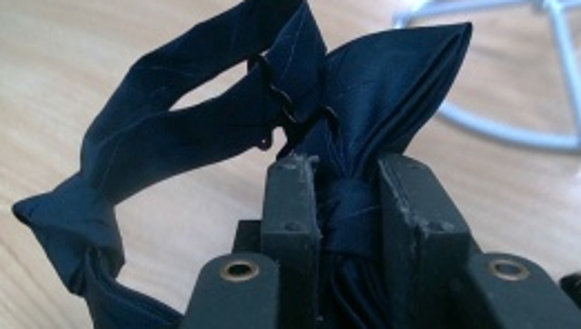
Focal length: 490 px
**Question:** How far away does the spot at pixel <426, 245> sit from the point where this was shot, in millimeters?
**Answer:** Approx. 74 millimeters.

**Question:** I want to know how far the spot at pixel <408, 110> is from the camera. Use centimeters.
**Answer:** Approx. 11.2 centimeters.

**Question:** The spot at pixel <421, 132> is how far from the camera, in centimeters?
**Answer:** Approx. 19.6 centimeters.

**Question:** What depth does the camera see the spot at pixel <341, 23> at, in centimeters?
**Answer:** Approx. 26.1 centimeters.

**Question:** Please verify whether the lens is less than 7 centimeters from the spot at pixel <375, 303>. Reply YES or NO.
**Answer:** NO.

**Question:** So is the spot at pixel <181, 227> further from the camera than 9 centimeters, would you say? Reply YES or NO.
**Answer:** YES.

